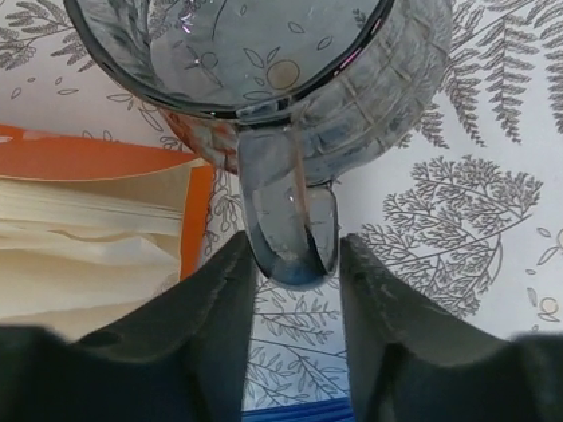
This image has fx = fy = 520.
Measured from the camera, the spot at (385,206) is 19.7 cm away.
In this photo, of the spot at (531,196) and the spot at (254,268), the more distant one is the spot at (531,196).
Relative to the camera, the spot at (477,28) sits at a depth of 18.3 cm.
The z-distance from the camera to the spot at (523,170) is 18.6 cm.
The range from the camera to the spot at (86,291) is 17.3 cm.
